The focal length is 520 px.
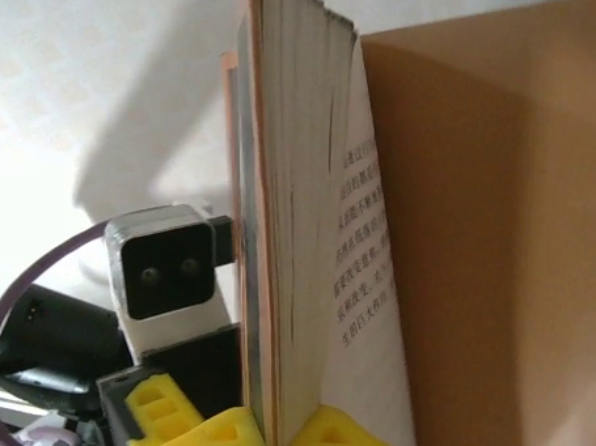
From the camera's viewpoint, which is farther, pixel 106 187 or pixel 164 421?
pixel 106 187

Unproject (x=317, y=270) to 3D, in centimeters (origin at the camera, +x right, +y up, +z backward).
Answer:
(0.3, -0.8, -8.5)

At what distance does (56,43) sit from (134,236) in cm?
45.5

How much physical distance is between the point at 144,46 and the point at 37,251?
0.306 metres

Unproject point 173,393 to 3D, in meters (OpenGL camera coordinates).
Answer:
(-0.047, -0.065, -0.191)

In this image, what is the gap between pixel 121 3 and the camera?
55.4 centimetres

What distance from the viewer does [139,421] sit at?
6.83 inches

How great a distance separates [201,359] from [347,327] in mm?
134

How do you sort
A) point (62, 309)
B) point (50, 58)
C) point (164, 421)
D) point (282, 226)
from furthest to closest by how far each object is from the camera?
point (50, 58)
point (62, 309)
point (164, 421)
point (282, 226)

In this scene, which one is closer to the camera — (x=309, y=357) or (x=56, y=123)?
(x=309, y=357)

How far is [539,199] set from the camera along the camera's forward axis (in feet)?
0.409

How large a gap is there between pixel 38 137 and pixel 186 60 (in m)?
0.199

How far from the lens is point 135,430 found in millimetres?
169

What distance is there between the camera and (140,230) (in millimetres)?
209

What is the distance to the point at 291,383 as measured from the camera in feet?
0.260

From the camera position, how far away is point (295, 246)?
0.259 feet

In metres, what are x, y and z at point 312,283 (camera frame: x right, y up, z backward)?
(0.002, -0.010, -0.084)

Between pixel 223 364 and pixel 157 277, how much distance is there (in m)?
0.051

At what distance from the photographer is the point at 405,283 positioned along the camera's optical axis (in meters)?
0.144

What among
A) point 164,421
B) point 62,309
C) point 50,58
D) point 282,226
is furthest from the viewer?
point 50,58

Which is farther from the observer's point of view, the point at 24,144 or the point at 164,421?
the point at 24,144

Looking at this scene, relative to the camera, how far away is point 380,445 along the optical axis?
7.6cm

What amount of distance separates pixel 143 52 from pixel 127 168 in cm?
14.1
